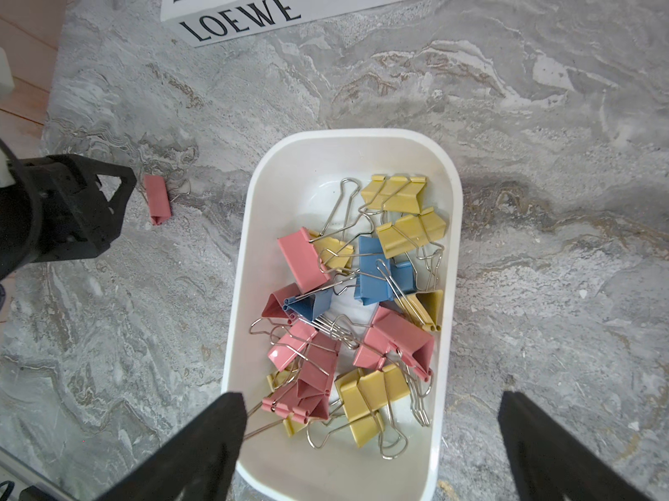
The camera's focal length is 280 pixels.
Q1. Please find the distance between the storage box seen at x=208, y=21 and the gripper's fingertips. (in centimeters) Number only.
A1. 39.7

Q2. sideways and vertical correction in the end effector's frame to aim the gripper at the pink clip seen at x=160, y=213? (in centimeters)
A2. 25.1 left, 2.5 down

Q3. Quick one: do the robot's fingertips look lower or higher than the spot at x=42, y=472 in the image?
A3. higher

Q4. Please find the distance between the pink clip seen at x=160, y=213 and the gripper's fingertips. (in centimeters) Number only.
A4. 35.0

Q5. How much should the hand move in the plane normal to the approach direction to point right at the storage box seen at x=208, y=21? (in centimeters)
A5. 18.5 left, 15.7 up

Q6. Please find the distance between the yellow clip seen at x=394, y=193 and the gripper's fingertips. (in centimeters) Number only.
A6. 16.1

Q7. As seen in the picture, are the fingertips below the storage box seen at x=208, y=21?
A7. yes

